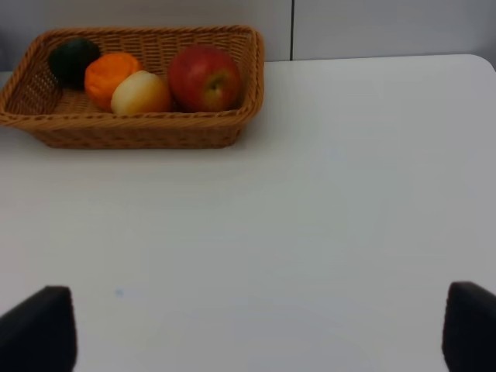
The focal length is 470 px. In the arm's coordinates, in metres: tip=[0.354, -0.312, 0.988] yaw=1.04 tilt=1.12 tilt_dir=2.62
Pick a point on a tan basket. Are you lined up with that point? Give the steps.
Tan basket: pixel (60, 116)
Going straight down, the gripper lands: below the picture
Offset right in the picture ≈ -0.205 m
Offset up in the picture ≈ 0.336 m
Picture right, in the arm's axes = (cos(yaw), sin(yaw)) = (cos(1.04), sin(1.04)) = (0.506, 0.862)
Picture up, in the arm's axes = (-sin(yaw), cos(yaw)) = (-0.862, 0.506)
Move = offset right × picture right + offset up × picture up = -0.205 × (0.506, 0.862) + 0.336 × (-0.862, 0.506) = (-0.393, -0.007) m
Goal = tip + move = (0.354, -0.312) + (-0.393, -0.007) = (-0.039, -0.319) m
Distance to move = √((-0.393)² + (-0.007)²) = 0.393 m
Lined up (within 0.02 m)? 0.393 ≥ 0.02, so no
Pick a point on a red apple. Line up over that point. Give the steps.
Red apple: pixel (204, 73)
Going straight down, the gripper lands: below the picture
Offset right in the picture ≈ -0.054 m
Offset up in the picture ≈ 0.389 m
Picture right, in the arm's axes = (cos(yaw), sin(yaw)) = (cos(1.04), sin(1.04)) = (0.506, 0.862)
Picture up, in the arm's axes = (-sin(yaw), cos(yaw)) = (-0.862, 0.506)
Move = offset right × picture right + offset up × picture up = -0.054 × (0.506, 0.862) + 0.389 × (-0.862, 0.506) = (-0.363, 0.150) m
Goal = tip + move = (0.354, -0.312) + (-0.363, 0.150) = (-0.009, -0.162) m
Distance to move = √((-0.363)² + 0.150²) = 0.393 m
Lined up to begin with (within 0.02 m)? 0.393 ≥ 0.02, so no
